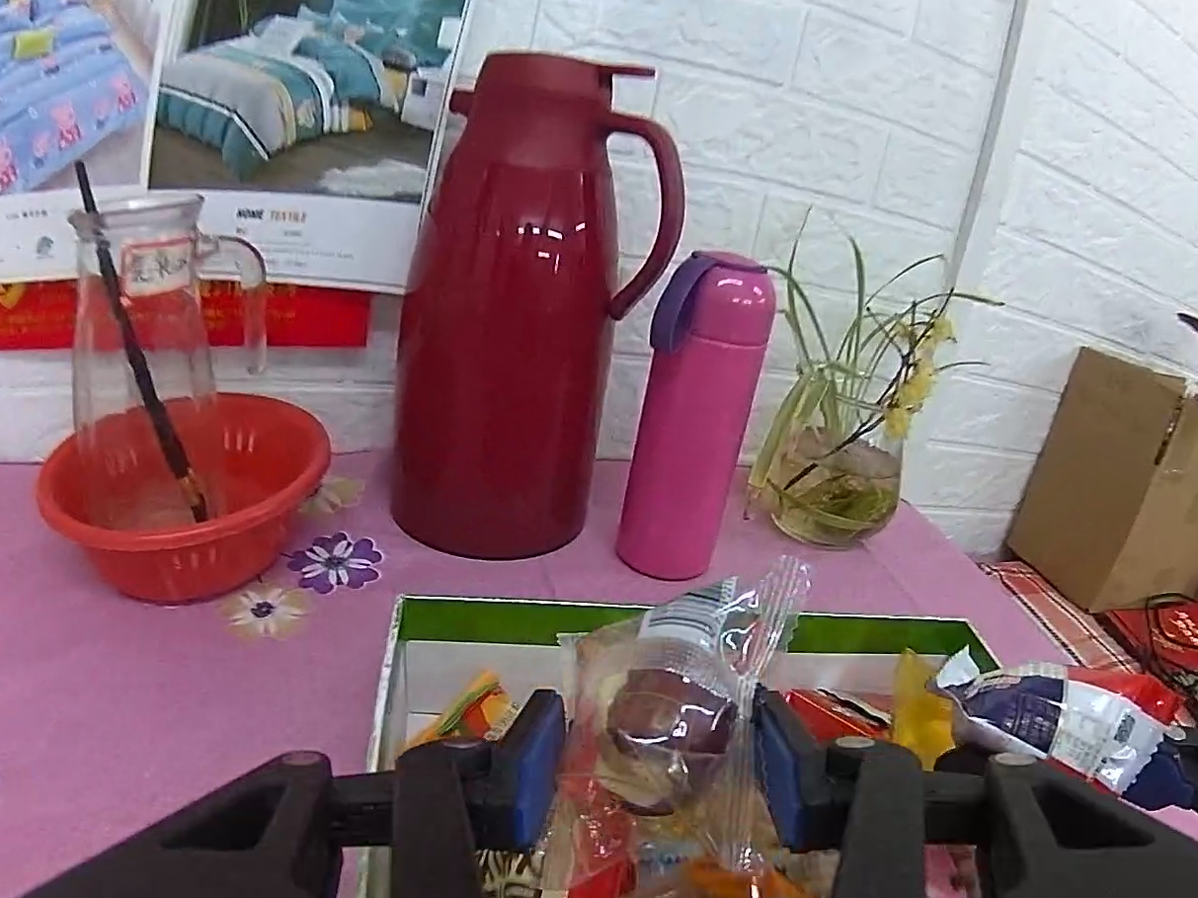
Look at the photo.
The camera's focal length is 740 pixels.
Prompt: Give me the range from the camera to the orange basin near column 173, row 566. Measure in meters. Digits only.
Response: 0.317

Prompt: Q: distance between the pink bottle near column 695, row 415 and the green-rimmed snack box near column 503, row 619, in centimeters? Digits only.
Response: 17.2

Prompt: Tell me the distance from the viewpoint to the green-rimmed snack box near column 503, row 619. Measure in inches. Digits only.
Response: 11.8

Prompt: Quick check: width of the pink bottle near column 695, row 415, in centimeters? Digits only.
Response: 6.1

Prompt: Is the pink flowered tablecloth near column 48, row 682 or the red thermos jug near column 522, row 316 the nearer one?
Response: pink flowered tablecloth

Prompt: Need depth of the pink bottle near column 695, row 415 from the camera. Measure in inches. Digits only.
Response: 16.1

